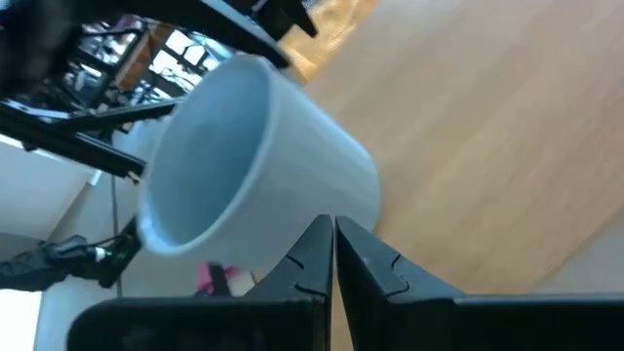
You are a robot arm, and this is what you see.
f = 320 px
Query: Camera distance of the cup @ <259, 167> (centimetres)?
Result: 9.9
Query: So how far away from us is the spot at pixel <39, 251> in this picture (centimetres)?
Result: 57.4
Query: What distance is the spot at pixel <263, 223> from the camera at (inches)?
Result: 4.3
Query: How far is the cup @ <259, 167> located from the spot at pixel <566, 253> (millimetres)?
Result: 115
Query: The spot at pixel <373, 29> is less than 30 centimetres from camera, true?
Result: yes
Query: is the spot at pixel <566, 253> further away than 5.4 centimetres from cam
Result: yes
